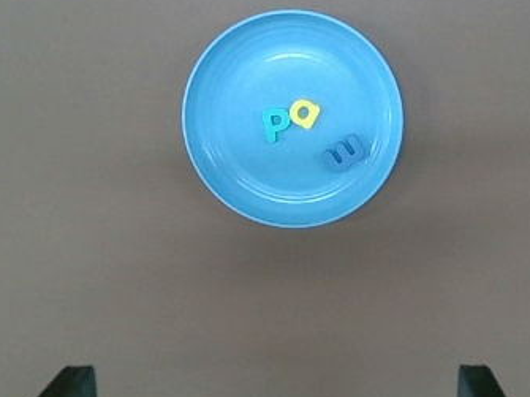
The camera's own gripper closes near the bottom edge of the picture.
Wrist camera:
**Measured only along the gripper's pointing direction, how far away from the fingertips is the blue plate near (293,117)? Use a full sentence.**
The axial distance from the jaws to the blue plate near (293,117) is 404 mm.

